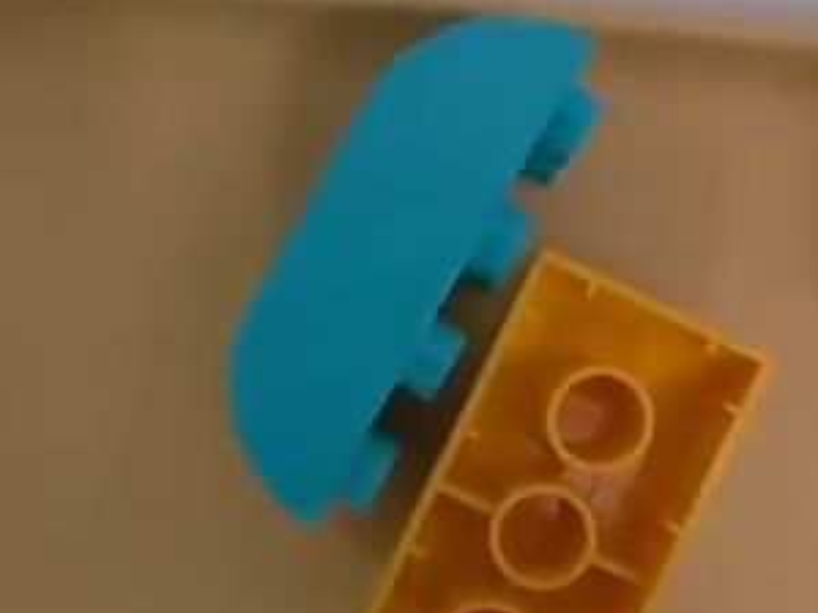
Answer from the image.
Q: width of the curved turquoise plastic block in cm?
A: I'd estimate 2.0 centimetres.
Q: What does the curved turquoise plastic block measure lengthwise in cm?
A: Around 6.2 centimetres, longest side.
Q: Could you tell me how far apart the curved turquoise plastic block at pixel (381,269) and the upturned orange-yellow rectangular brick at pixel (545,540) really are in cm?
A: Around 4.1 centimetres.
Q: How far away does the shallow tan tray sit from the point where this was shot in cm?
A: Approximately 15.8 centimetres.
